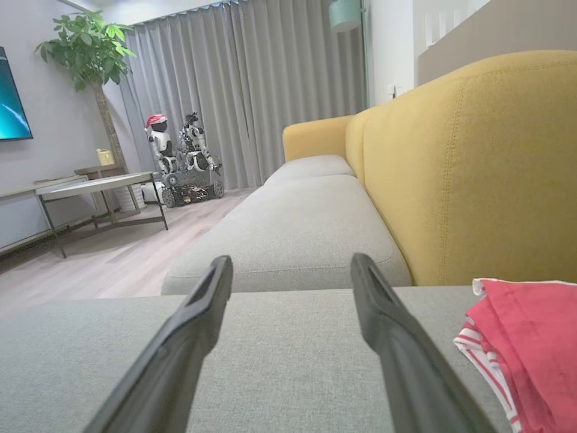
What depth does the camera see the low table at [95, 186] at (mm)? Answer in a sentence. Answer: The range from the camera to the low table at [95, 186] is 1963 millimeters.
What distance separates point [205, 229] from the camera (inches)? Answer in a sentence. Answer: Looking through the camera, point [205, 229] is about 87.2 inches away.
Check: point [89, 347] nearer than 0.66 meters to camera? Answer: yes
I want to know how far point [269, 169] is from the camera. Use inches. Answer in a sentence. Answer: The camera is separated from point [269, 169] by 150.8 inches.
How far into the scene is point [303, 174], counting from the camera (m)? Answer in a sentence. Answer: Looking through the camera, point [303, 174] is about 1.807 meters away.
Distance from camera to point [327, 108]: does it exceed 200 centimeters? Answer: yes
